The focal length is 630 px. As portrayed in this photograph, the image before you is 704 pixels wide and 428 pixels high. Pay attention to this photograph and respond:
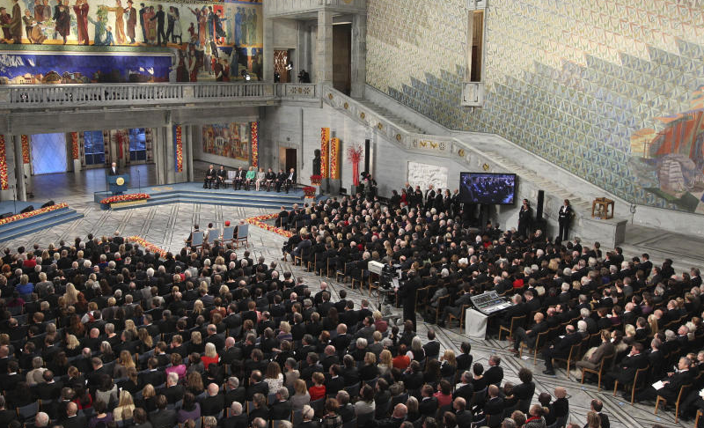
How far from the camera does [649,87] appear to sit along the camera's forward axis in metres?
19.2

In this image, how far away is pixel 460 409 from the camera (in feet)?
25.6

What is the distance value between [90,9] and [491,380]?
907 inches

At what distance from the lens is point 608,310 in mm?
11945

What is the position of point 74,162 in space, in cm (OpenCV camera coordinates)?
(-1369, -254, 3084)

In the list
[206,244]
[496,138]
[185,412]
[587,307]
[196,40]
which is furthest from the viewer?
[196,40]

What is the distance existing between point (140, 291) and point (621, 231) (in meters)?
13.5

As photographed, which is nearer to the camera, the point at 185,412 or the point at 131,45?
the point at 185,412

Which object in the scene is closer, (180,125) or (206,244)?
(206,244)

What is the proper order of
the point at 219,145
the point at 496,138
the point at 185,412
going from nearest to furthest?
the point at 185,412
the point at 496,138
the point at 219,145

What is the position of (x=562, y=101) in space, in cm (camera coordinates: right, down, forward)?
(721, -384, 2139)

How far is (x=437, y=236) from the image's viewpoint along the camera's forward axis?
17.1 meters

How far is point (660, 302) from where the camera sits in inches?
488

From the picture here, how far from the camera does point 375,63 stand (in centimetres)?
2793

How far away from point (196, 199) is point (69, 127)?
5.56m

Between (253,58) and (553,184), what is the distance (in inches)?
628

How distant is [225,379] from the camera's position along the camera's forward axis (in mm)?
9071

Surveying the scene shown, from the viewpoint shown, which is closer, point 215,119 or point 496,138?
point 496,138

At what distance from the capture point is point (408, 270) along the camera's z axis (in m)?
13.7

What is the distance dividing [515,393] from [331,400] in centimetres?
269

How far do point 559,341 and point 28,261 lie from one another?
37.3ft

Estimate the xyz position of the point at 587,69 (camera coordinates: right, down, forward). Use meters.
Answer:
(7.73, -4.76, 20.51)

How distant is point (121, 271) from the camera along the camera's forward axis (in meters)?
13.4
